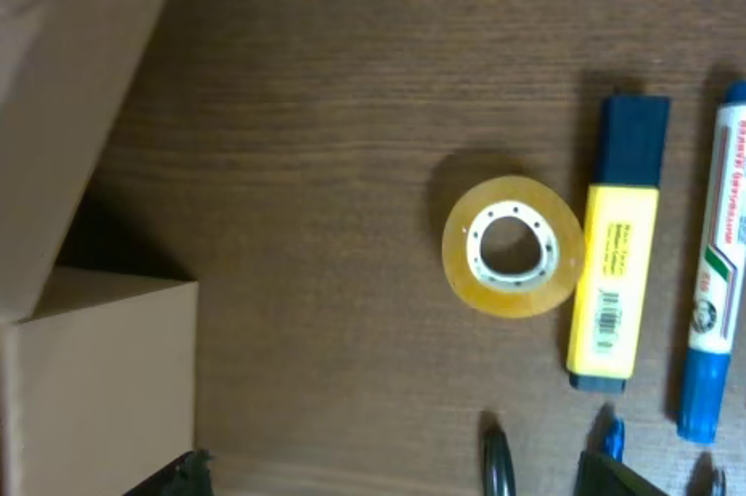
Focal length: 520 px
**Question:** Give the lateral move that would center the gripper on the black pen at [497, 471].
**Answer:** right: 43mm

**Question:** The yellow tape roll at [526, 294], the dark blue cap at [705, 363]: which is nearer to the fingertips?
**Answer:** the yellow tape roll

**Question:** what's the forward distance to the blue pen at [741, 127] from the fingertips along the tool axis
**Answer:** 127mm

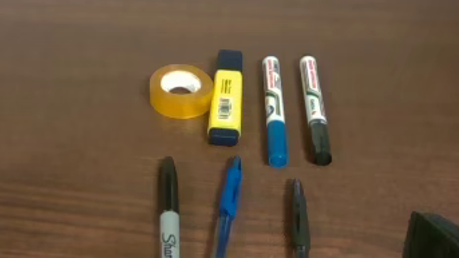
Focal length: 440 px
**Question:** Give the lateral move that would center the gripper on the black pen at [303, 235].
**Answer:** right: 65mm

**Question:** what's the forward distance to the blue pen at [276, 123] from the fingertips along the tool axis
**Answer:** 229mm

